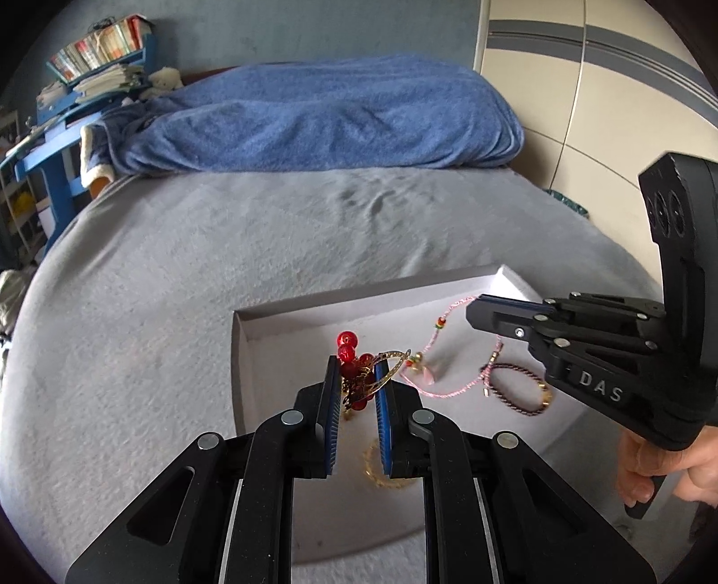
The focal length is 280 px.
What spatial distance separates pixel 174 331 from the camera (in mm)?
228

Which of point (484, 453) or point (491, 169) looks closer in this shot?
point (484, 453)

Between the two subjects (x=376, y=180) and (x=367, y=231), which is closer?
(x=367, y=231)

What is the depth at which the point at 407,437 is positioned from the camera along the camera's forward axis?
71 millimetres

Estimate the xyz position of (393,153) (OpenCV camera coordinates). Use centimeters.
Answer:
(9.5, -39.5, 68.8)

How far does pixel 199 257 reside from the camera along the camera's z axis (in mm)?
315

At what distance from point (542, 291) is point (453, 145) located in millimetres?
556

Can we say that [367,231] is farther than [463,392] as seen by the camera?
Yes

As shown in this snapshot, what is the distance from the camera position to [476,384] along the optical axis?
213 millimetres

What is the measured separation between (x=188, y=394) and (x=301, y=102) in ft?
2.478

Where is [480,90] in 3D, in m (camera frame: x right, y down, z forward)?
(0.400, -0.680, 0.657)

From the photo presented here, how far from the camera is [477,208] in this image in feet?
1.674

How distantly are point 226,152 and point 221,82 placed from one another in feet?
1.273

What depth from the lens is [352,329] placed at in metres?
0.250

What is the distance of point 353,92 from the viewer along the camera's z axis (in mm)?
681

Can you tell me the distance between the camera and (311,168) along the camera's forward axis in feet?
2.170

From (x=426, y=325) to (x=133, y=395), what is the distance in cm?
28.2

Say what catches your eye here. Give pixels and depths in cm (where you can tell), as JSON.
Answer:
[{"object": "dark braided bracelet", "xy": [515, 386]}, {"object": "thin pink beaded cord", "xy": [437, 335]}, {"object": "shallow white box", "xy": [251, 359], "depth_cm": 21.6}]
